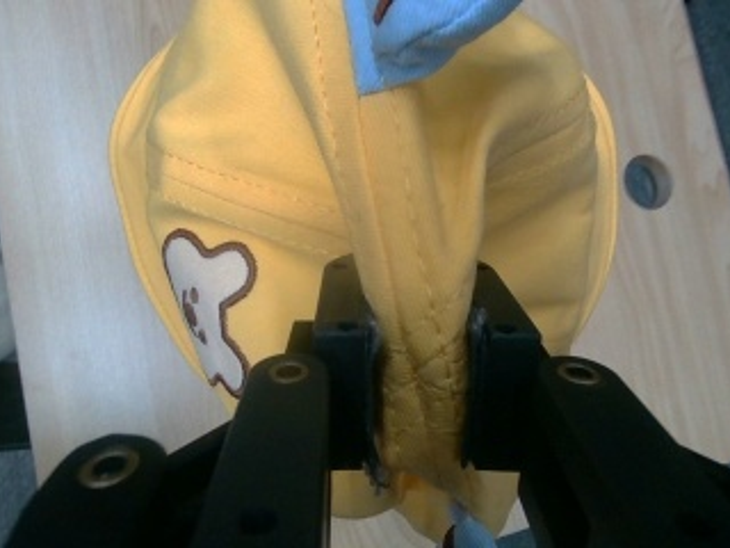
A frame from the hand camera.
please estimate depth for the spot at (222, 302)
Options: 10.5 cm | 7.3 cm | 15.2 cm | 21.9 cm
10.5 cm

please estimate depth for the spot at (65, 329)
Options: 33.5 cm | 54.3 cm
33.5 cm

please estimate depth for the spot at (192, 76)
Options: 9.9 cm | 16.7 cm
9.9 cm

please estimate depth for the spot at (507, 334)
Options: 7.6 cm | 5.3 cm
7.6 cm

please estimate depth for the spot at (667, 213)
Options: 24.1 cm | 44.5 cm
44.5 cm

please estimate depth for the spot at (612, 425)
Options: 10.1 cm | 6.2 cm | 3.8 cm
6.2 cm

